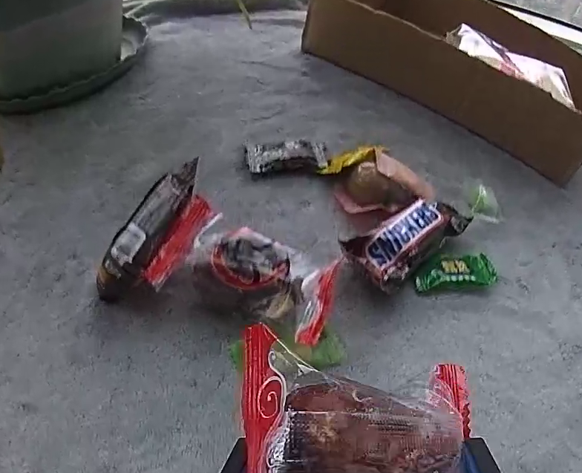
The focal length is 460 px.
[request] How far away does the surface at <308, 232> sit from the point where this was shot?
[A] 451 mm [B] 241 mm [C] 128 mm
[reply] B
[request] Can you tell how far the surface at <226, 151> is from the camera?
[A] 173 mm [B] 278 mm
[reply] B
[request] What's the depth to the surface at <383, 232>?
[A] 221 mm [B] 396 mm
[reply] A
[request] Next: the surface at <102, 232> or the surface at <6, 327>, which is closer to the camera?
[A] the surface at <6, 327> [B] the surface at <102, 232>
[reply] A
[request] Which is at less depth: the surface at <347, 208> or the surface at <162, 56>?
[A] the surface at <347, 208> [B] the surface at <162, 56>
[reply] A
